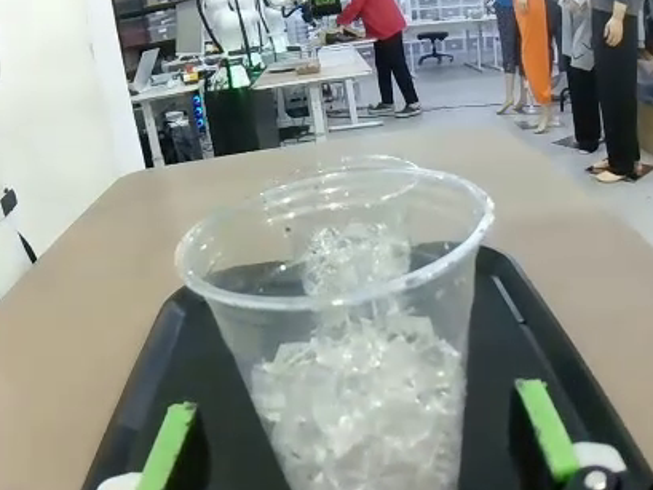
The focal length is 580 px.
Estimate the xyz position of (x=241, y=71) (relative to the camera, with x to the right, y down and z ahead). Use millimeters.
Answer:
(-464, -961, 3096)

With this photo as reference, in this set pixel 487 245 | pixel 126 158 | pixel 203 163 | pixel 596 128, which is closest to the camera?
pixel 487 245

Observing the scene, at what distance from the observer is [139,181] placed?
0.823m

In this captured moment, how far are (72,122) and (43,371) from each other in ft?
5.121

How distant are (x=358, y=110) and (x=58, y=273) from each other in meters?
4.712

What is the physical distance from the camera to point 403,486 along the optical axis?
171 millimetres

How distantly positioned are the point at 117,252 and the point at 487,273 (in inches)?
14.23

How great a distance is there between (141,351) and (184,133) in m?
3.423

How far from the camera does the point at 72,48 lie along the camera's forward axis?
162.6 centimetres

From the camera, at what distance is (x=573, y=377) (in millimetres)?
279

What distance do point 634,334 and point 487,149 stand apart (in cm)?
40.9

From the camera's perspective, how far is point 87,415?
0.317 meters

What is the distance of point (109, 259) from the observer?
0.551m

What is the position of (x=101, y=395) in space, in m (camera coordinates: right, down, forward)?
(-0.139, 0.094, 0.335)

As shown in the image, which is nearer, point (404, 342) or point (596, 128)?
point (404, 342)

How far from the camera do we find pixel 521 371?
0.974 feet

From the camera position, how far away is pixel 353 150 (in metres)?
0.766

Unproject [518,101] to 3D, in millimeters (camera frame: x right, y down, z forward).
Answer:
(1661, -1223, 4735)

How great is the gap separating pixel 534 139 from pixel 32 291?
406.9cm

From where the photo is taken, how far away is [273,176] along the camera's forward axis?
2.376 ft

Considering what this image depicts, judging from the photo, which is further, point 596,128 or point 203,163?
point 596,128

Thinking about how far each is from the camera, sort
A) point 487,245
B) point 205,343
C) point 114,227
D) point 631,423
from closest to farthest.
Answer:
1. point 631,423
2. point 205,343
3. point 487,245
4. point 114,227

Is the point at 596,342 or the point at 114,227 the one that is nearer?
the point at 596,342
